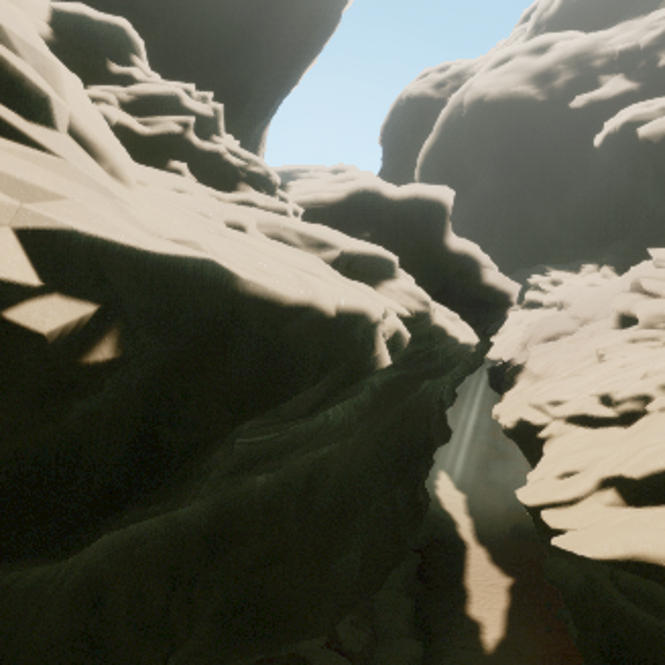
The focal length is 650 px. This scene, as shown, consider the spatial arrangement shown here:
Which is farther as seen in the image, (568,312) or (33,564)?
(568,312)

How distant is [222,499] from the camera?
42.2 ft

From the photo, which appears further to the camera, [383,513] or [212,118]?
[383,513]

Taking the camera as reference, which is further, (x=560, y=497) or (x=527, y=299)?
(x=527, y=299)

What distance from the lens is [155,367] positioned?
515 centimetres

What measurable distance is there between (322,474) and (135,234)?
39.2 feet

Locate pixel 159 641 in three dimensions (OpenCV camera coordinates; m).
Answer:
(-2.72, 4.99, 12.03)

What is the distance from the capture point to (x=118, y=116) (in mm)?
11577

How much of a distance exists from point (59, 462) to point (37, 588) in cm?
382

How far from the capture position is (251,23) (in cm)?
3546

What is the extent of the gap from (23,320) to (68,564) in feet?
18.7

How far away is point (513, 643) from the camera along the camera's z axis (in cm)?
2554

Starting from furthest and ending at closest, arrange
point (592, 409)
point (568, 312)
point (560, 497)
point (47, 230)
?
point (568, 312)
point (592, 409)
point (560, 497)
point (47, 230)

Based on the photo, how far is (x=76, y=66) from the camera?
12.5 m

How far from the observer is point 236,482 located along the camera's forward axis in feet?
37.6

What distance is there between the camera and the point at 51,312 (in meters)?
3.87

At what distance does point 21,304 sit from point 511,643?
86.1 ft

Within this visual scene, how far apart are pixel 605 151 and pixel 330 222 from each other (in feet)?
111

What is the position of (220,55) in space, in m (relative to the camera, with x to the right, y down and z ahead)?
(-5.99, -15.25, 35.27)

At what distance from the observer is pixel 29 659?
9.30 m

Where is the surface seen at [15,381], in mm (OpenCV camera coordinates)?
(-1631, 222, 3778)

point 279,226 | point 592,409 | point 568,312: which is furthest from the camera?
point 568,312

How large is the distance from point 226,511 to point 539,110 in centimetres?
5944
